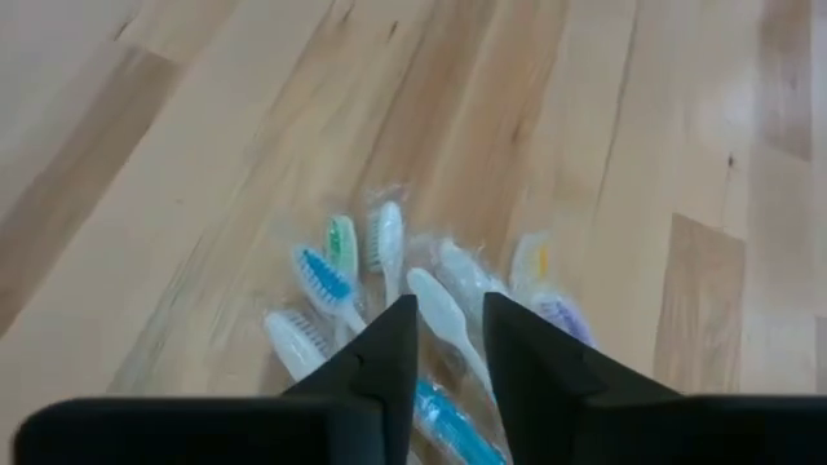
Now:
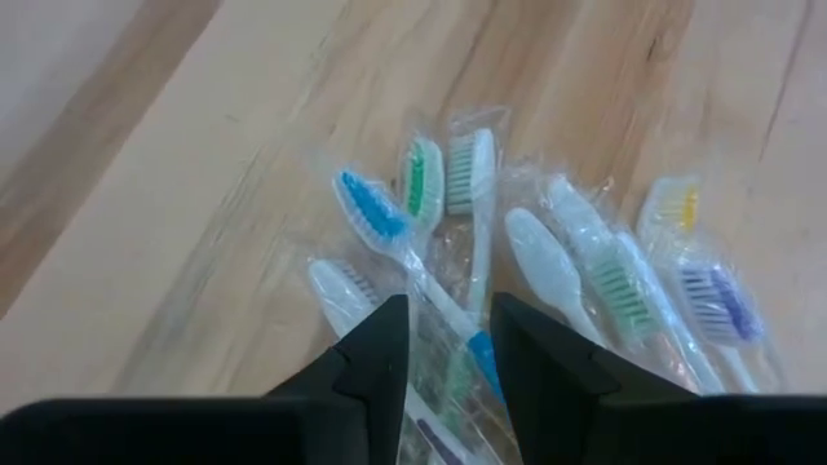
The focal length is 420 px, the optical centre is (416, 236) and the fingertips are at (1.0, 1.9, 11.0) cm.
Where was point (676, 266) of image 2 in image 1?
[535, 301]
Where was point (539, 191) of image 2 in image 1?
[432, 253]
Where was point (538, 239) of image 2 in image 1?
[433, 291]
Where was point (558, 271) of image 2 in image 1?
[450, 314]
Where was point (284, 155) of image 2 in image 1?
[228, 231]
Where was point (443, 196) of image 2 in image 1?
[358, 260]
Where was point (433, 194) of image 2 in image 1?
[350, 259]
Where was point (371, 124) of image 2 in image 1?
[300, 202]
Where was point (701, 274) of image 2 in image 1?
[551, 305]
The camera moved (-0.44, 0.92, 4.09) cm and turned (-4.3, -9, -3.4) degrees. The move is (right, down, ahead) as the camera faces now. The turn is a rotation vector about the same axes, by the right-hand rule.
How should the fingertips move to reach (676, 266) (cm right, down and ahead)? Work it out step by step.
Match in image 1: (535, 301)
Lens distortion: small
With the camera's turn undone = (535, 301) rotated by (4.3, 9, 3.4) degrees = (605, 281)
Shift in x = 605 - 676 = -71 px
Pixels from centre = 605 - 416 = 189 px
Depth = (focal length * move right - pixels from centre * move ahead) / shift = (420 * (-0.44) - 189 * 4.09) / (-71) = (-184.8 - 773.01) / (-71) = -957.81 / (-71) = 13.5 cm
Right of the camera = (x - centre x) * depth / focal length = (676 - 416) * 13.5 / 420 = 8.4 cm
Down from the camera = (y - centre y) * depth / focal length = (266 - 236) * 13.5 / 420 = 1.0 cm
From the fingertips = (right, down, depth) - fingertips = (8.4, 1.0, 13.5) - (1.0, 1.9, 11.0) = (7.4, -0.9, 2.5) cm
Between the fingers? no
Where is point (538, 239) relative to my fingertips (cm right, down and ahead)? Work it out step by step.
Match in image 1: (433, 291)
Lens distortion: small
With the camera's turn undone = (433, 291) rotated by (4.3, 9, 3.4) degrees = (497, 263)
Shift in x = 497 - 538 = -41 px
Pixels from centre = 497 - 416 = 81 px
Depth = (focal length * move right - pixels from centre * move ahead) / shift = (420 * (-0.44) - 81 * 4.09) / (-41) = (-184.8 - 331.29) / (-41) = -516.09 / (-41) = 12.6 cm
Right of the camera = (x - centre x) * depth / focal length = (538 - 416) * 12.6 / 420 = 3.7 cm
Down from the camera = (y - centre y) * depth / focal length = (239 - 236) * 12.6 / 420 = 0.1 cm
From the fingertips = (right, down, depth) - fingertips = (3.7, 0.1, 12.6) - (1.0, 1.9, 11.0) = (2.7, -1.8, 1.6) cm
Between the fingers? no
